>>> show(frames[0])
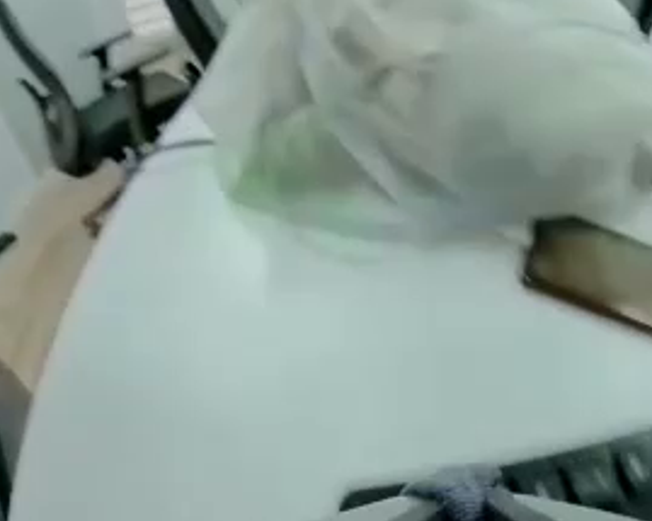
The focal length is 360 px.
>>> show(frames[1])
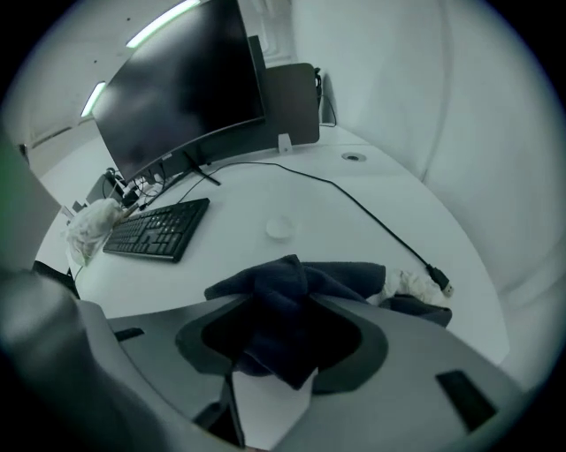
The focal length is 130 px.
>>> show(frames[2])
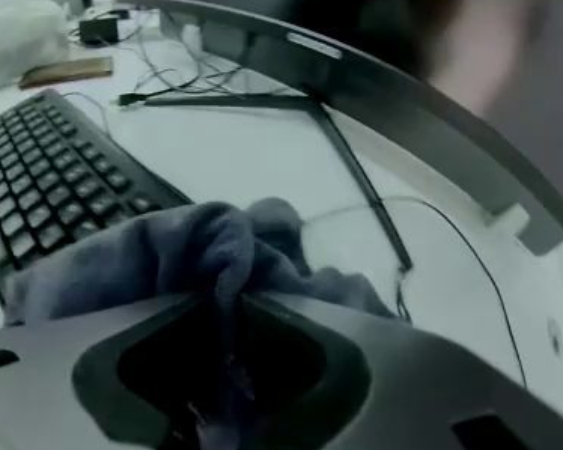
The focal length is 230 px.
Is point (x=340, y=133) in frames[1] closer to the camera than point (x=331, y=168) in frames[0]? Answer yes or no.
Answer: No
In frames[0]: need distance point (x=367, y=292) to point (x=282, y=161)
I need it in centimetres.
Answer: Approximately 10.0cm
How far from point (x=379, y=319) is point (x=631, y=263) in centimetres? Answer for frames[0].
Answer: Approximately 16.4cm
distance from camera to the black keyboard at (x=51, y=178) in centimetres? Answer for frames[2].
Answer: Approximately 11.1cm
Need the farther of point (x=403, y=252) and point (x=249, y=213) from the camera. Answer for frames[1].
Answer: Point (x=249, y=213)
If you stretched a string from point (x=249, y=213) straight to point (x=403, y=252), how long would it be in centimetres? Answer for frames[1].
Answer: Approximately 23.0cm
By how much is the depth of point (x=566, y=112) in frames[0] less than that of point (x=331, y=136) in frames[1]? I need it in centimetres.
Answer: 30.0cm
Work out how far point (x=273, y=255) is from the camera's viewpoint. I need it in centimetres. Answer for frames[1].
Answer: Approximately 16.2cm
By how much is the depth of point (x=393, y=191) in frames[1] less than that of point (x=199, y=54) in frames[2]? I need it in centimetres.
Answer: 11.5cm
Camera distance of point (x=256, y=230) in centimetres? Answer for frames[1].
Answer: Approximately 19.2cm
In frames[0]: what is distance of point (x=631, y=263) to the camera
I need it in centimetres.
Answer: Approximately 17.4cm
